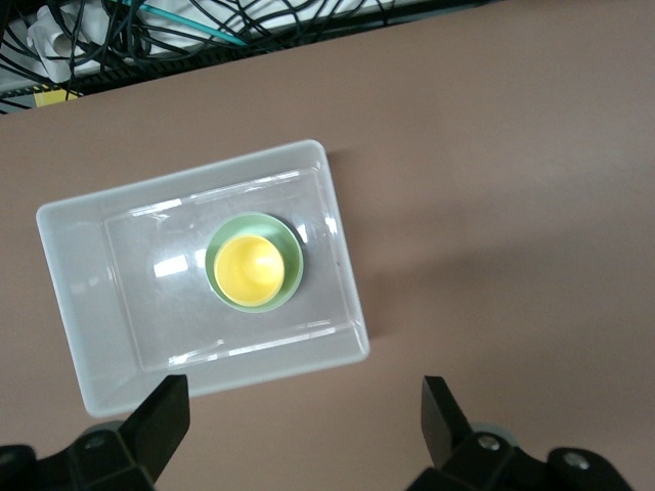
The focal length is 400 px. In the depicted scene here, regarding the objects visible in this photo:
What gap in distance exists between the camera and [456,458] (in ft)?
0.32

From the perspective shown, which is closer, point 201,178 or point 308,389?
point 201,178

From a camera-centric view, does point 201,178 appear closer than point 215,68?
Yes

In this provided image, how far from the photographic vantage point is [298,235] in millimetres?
518

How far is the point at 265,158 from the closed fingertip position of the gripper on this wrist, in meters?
0.32

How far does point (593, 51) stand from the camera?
1.634ft

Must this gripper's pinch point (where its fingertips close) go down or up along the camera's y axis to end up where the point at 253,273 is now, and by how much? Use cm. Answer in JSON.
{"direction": "up", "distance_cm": 3.4}

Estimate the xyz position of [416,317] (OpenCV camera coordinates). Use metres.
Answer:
(0.111, 0.088, 0.518)

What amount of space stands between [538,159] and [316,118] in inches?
11.41

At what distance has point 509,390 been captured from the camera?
518mm

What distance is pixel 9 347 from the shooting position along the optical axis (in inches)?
20.95

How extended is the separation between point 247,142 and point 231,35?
0.467ft

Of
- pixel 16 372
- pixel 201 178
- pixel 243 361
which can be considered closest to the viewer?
pixel 201 178

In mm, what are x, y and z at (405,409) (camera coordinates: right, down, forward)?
(99, 212, 523)

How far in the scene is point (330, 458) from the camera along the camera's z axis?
1.736 feet

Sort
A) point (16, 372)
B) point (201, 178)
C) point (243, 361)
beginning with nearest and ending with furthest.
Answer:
point (201, 178) → point (243, 361) → point (16, 372)

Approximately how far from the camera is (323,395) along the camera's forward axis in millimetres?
526

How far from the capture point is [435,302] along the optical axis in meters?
0.52

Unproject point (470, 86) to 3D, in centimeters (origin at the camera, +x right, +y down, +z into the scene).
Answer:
(17.8, -20.9, 50.4)

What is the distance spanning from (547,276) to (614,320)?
0.11 m

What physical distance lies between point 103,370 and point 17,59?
0.43 meters

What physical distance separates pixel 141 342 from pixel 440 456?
503mm

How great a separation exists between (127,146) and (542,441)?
67.3 centimetres

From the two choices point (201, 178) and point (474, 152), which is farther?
point (474, 152)

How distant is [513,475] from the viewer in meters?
0.10

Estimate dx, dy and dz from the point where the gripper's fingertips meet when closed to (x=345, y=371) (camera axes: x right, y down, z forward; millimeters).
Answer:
(30, 99, 360)

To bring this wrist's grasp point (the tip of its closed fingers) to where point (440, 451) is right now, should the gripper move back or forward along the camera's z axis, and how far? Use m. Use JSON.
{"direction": "back", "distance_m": 0.040}
